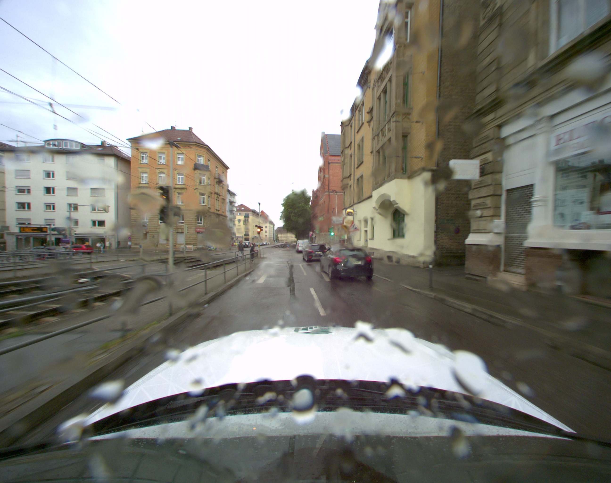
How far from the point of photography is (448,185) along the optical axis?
36.1ft

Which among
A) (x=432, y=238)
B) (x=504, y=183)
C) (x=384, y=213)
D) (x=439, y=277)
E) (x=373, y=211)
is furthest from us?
(x=373, y=211)

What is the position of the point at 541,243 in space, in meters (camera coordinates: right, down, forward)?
(5.74, 0.08, 5.67)

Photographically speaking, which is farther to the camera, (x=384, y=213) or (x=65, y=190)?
(x=65, y=190)

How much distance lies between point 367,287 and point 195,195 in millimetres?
41509

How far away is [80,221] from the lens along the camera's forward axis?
40.4 metres

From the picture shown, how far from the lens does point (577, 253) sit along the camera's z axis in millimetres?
5261

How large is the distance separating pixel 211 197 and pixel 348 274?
1749 inches

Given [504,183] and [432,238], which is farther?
[432,238]

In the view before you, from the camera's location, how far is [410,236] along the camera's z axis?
12180 mm

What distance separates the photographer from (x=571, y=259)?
5262 mm

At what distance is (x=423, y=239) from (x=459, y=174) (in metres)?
4.29

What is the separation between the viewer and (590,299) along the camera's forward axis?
4.82 metres

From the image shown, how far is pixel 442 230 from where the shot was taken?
11.0 metres

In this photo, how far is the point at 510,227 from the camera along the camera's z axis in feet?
22.8

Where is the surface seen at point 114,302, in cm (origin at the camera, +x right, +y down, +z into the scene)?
(-505, 160, 591)

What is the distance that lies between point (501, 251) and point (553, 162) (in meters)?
2.66

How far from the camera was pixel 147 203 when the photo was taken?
135 feet

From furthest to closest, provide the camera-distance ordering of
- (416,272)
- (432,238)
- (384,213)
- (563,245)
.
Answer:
(384,213)
(432,238)
(416,272)
(563,245)

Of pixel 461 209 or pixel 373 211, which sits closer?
pixel 461 209

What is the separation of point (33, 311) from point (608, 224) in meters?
13.6

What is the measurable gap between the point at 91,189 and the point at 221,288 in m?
50.1

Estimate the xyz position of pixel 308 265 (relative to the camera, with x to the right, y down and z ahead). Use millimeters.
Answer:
(-113, 1681, 15349)
